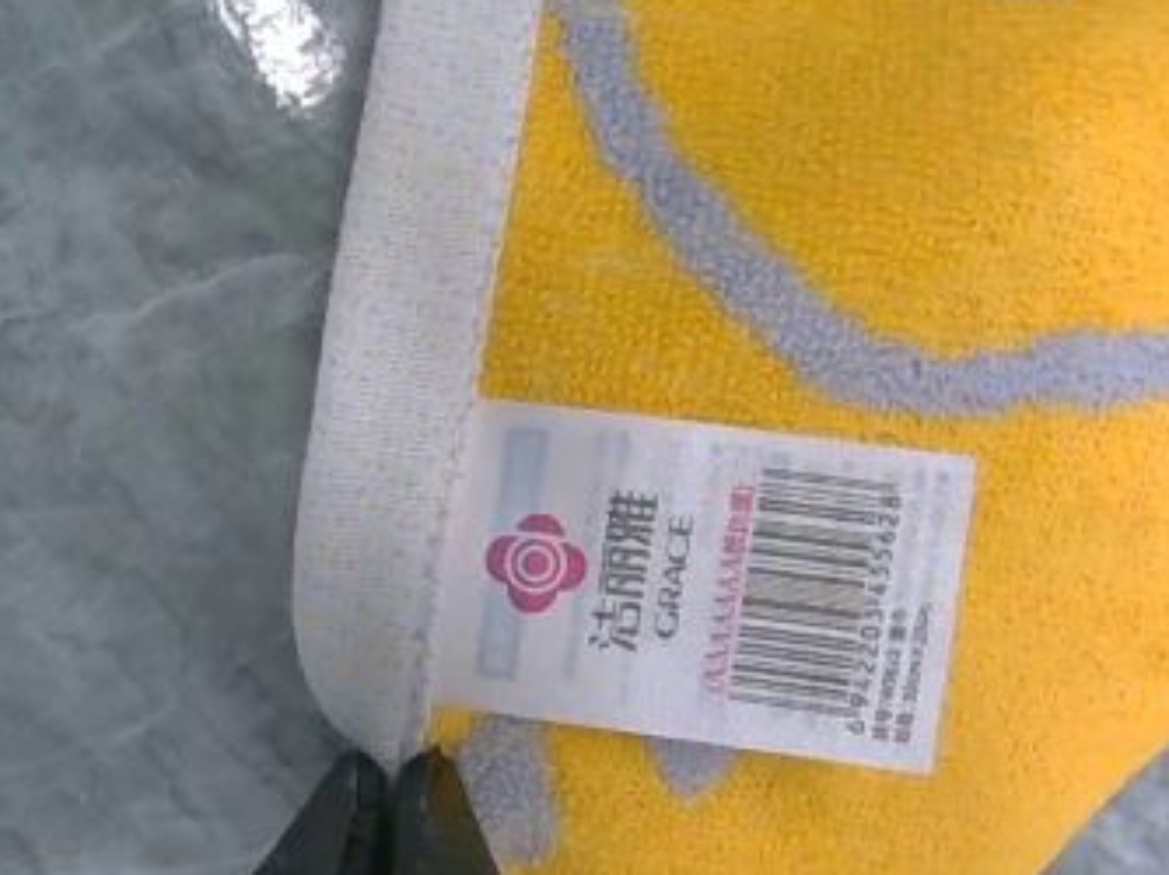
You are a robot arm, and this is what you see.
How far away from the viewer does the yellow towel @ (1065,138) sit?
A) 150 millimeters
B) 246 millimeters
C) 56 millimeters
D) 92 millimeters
A
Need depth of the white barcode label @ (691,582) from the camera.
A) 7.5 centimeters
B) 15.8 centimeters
B
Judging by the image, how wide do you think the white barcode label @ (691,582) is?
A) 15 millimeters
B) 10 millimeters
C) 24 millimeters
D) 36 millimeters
D
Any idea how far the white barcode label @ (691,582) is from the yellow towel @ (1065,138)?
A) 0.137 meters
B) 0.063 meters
B
